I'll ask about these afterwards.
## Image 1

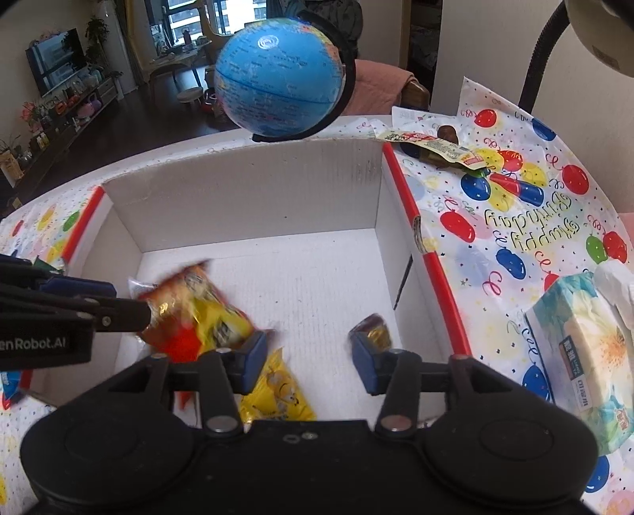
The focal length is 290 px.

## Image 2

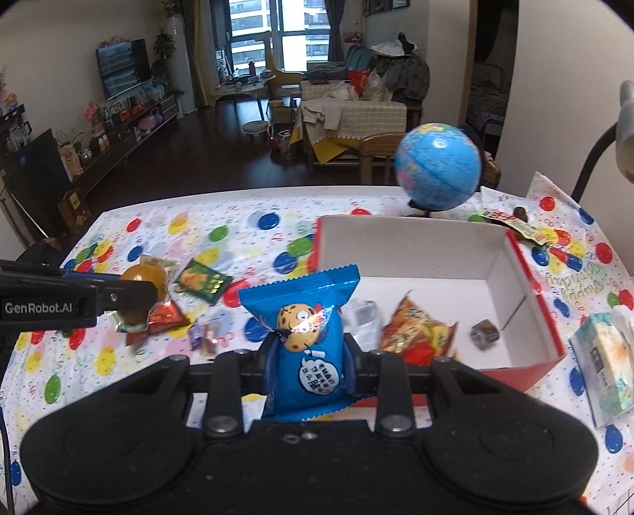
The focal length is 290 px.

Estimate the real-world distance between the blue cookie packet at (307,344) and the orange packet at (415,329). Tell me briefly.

Roughly 21.1 centimetres.

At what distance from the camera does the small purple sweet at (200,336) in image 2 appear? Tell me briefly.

Roughly 37.0 centimetres from the viewpoint.

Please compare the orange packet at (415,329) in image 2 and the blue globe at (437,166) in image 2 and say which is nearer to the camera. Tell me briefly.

The orange packet, it seems.

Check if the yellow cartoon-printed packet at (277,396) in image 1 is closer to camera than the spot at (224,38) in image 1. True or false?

true

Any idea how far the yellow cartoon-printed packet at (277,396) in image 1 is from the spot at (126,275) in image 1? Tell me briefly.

approx 21.2 centimetres

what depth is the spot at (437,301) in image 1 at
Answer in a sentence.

The spot at (437,301) in image 1 sits about 15.0 centimetres away.

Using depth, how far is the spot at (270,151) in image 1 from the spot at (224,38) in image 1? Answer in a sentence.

The distance is about 445.1 centimetres.

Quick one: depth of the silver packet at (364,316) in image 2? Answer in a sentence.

That's 36.1 centimetres.

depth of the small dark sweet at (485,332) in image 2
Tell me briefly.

Around 33.4 centimetres.

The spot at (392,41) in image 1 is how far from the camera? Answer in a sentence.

The spot at (392,41) in image 1 sits about 146.1 centimetres away.

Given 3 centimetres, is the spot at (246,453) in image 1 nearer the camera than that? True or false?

false

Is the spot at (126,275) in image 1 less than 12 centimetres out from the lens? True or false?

false

